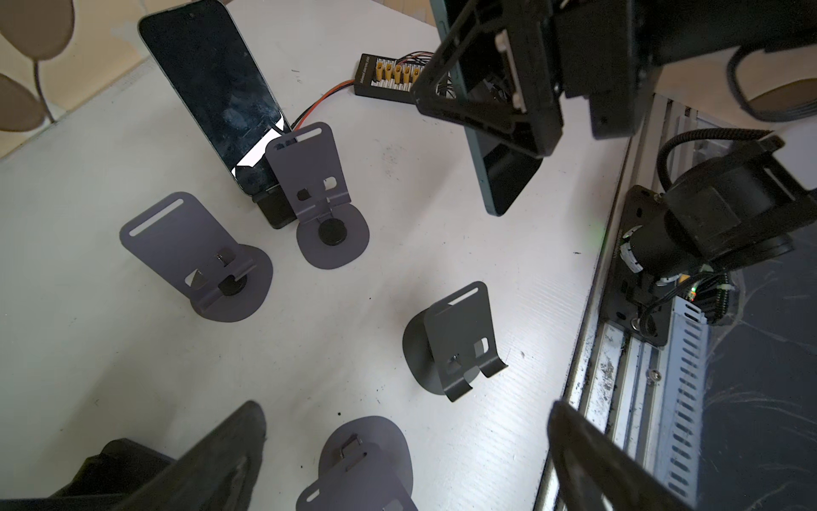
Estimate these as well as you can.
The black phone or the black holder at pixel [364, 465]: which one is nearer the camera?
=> black holder
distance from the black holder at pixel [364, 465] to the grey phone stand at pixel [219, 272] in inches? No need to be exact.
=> 8
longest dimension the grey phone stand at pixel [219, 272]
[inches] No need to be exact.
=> 5
